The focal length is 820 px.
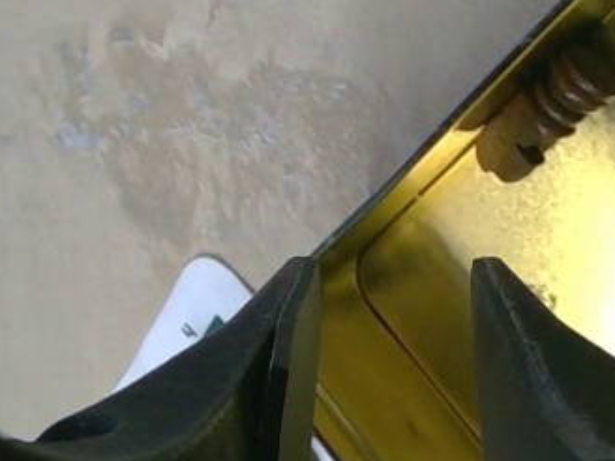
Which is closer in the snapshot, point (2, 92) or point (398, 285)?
point (398, 285)

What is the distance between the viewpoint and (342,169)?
0.248 meters

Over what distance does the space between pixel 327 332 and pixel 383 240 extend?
3.2 centimetres

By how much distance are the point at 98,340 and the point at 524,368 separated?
284 millimetres

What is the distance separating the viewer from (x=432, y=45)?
217 mm

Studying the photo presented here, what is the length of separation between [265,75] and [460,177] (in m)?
0.073

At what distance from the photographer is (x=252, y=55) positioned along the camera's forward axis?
25.7 cm

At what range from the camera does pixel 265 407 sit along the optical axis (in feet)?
0.300

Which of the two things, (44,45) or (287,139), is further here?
(44,45)

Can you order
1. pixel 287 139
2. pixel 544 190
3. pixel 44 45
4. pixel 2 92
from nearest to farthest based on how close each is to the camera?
pixel 544 190, pixel 287 139, pixel 44 45, pixel 2 92

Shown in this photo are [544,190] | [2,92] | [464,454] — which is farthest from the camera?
[2,92]

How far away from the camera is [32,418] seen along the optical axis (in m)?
0.404

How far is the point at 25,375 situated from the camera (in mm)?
396

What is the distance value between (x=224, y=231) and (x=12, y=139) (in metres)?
0.116

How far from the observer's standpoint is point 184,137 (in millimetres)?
286

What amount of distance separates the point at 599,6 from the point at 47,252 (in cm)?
25.9

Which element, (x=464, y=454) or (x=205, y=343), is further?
(x=464, y=454)

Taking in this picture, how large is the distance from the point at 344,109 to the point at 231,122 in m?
0.046

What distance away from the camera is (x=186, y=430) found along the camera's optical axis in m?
0.076

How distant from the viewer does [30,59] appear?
32.4 cm

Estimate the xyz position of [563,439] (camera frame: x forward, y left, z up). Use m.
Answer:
(0.069, -0.022, -0.018)

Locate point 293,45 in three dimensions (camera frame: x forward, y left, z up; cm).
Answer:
(24.6, 0.4, 5.6)

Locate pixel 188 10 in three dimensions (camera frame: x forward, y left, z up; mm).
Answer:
(267, 38, 72)
